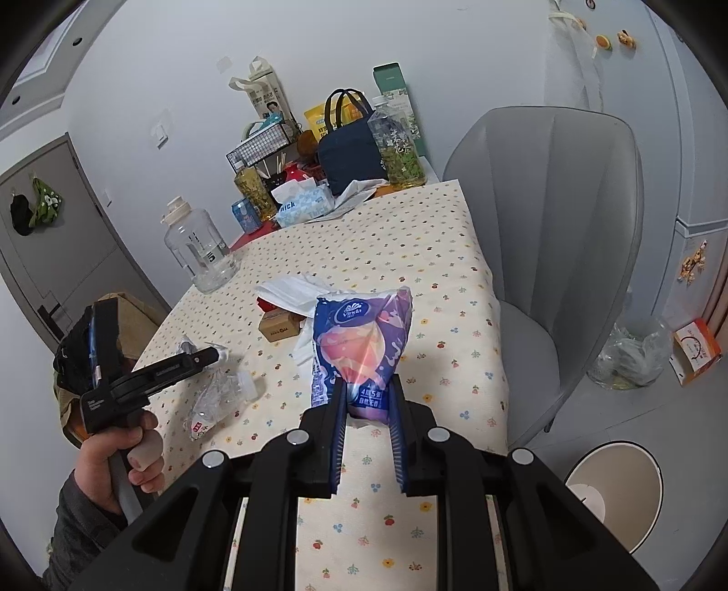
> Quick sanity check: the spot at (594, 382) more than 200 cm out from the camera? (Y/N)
N
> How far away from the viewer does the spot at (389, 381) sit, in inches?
About 4.6 in from the camera.
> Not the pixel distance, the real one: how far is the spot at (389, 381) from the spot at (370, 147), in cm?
Best guess: 65.5 cm.
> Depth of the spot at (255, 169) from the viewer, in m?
Its depth is about 0.850 m.
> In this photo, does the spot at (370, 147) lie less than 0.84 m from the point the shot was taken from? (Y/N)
Y
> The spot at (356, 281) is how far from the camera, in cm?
The spot at (356, 281) sits about 37.4 cm away.
